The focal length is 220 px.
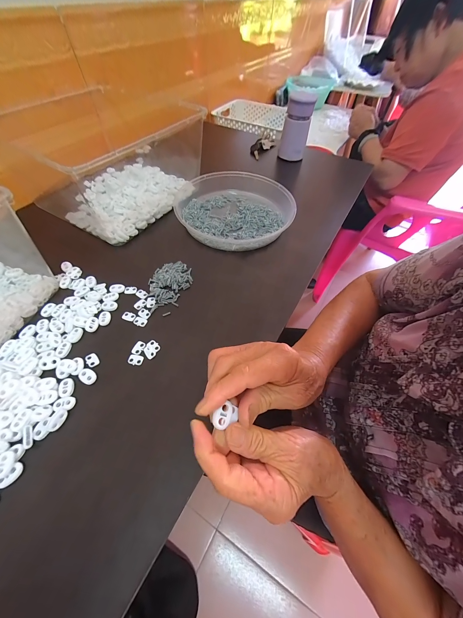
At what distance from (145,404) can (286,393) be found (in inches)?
6.66

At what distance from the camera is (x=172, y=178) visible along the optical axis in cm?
54.4

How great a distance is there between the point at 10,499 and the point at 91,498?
0.244 feet

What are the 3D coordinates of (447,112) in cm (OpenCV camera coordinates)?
(62.1, -56.2, 64.1)

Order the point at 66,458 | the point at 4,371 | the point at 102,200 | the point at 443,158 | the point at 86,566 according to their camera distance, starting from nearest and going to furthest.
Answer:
the point at 86,566 < the point at 66,458 < the point at 4,371 < the point at 102,200 < the point at 443,158

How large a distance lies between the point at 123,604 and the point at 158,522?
0.166 ft

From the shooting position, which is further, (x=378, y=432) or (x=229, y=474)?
(x=378, y=432)

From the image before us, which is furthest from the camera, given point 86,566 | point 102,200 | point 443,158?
point 443,158

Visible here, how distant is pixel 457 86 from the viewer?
24.19 inches

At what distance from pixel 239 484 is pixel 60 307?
336 millimetres

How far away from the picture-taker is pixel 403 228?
3.479 feet

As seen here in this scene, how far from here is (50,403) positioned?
25.4 cm

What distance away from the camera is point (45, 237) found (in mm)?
429

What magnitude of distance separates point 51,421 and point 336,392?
1.152 feet

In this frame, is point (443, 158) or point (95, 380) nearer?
point (95, 380)

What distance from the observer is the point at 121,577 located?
0.187 meters

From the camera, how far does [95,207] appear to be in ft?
1.526

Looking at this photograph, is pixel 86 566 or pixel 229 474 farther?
pixel 86 566

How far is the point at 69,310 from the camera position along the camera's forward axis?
327 millimetres

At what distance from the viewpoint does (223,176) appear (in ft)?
1.665

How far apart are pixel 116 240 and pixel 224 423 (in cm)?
37.6

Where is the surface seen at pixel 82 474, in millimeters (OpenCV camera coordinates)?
(-151, 167, 227)

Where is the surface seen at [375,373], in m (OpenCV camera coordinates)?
(0.163, 0.074, 0.254)
